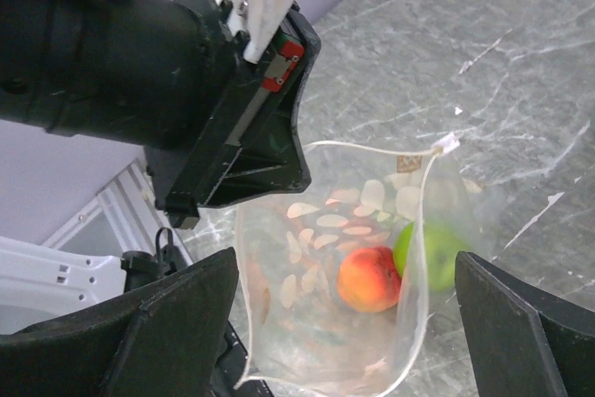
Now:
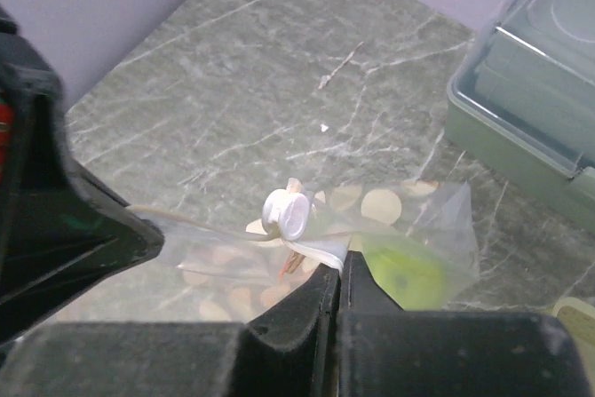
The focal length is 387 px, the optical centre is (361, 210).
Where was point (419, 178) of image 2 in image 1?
[552, 170]
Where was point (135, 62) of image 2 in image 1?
hidden
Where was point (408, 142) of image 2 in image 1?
[545, 132]
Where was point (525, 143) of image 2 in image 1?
out of view
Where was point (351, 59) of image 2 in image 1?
[496, 46]
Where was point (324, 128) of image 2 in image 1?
[458, 111]
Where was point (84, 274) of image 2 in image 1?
moved
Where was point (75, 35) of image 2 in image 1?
hidden
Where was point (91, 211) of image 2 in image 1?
moved
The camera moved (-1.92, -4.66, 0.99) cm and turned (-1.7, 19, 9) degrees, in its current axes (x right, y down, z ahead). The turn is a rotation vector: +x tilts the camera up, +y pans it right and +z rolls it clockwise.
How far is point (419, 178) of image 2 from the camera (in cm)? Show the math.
Same point in image 1: (552, 170)
Lens distortion: small
Without the rotation = (552, 170) rotated by (1.7, -19, -9) degrees = (403, 145)
Disparity in y = 145 − 178 = -33 px
Pixels from centre = 145 − 210 = -65 px
Depth = (focal length × move down − pixels from centre × move ahead) ÷ disparity = (387 × (-4.66) − (-65) × 0.99) ÷ (-33) = (-1803.42 − (-64.35)) ÷ (-33) = -1739.07 ÷ (-33) = 52.7 cm
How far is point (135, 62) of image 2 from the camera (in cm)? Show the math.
Same point in image 1: hidden, so can't triangulate
Depth ≈ 58.0 cm
